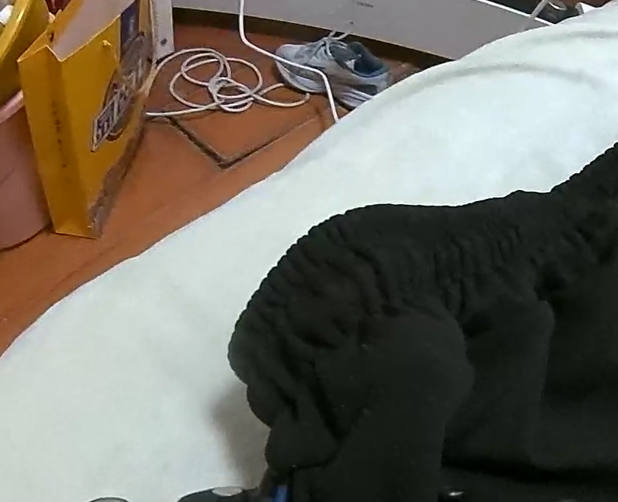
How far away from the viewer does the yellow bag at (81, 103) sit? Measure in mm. 622
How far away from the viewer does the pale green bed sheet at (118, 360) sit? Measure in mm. 205
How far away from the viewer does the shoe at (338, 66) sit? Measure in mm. 992
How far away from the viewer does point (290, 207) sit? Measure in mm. 262
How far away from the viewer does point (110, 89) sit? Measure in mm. 670
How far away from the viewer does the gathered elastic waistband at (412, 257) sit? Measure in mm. 155
